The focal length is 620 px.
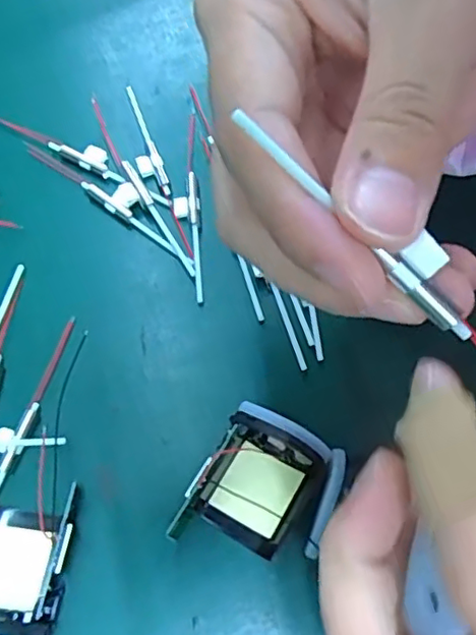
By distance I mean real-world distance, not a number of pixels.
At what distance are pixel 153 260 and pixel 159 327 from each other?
0.096 ft

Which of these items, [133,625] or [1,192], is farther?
[1,192]

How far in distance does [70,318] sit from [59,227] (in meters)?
0.042

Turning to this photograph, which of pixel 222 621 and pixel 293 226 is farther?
pixel 222 621

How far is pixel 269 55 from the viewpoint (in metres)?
0.125

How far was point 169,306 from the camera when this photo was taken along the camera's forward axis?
24.7 centimetres

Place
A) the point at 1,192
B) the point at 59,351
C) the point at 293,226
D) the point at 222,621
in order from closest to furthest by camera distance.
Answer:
the point at 293,226, the point at 222,621, the point at 59,351, the point at 1,192

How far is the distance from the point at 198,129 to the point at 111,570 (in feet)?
0.605

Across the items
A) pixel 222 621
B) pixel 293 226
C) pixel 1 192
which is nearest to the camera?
pixel 293 226

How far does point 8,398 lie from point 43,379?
0.014 m

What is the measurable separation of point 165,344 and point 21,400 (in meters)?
0.056

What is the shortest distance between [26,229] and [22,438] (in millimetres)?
88

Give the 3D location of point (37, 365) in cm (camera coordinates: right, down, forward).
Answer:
(-7.5, 1.9, 23.5)

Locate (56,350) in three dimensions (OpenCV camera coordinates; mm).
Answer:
(-69, 13, 237)

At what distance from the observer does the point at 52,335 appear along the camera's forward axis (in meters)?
0.240

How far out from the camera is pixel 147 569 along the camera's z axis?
0.684 feet

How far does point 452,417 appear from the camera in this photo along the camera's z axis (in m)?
0.111

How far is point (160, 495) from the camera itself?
0.718ft

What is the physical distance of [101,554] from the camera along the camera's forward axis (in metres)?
0.211

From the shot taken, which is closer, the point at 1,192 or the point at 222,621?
the point at 222,621

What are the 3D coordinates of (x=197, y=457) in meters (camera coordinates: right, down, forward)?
(-0.015, 0.051, 0.224)

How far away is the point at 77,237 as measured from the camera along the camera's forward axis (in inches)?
10.19

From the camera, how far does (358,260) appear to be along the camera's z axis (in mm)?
110
